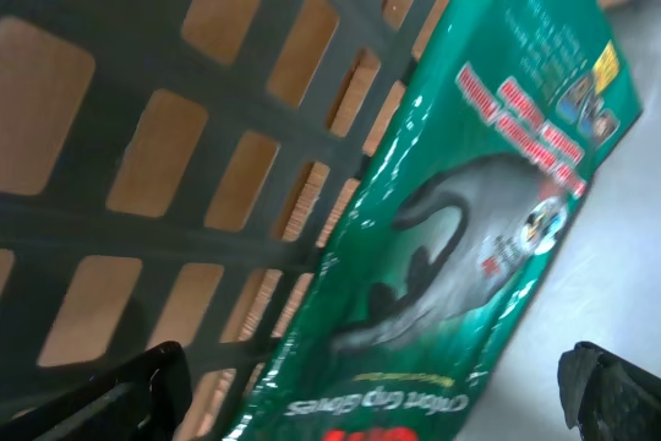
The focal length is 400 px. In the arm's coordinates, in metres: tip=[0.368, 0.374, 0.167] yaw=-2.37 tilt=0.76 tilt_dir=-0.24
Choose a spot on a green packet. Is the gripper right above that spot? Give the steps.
Green packet: at (519, 109)
Where the gripper would land: (477, 325)
Offset right in the image ≈ 0.029 m
Offset up in the image ≈ 0.085 m
Image right, in the arm's axes = (cos(yaw), sin(yaw)) = (cos(-2.37), sin(-2.37)) = (-0.717, -0.697)
Image up, in the arm's axes = (-sin(yaw), cos(yaw)) = (0.697, -0.717)
Move = offset right * image right + offset up * image up = 0.029 * (-0.717, -0.697) + 0.085 * (0.697, -0.717) = (0.038, -0.081) m
Goal = tip + move = (0.368, 0.374) + (0.038, -0.081) = (0.406, 0.293) m
Distance to move = sqrt(0.038^2 + (-0.081)^2) = 0.089 m
Lined up (within 0.02 m)? 0.089 >= 0.02, so no
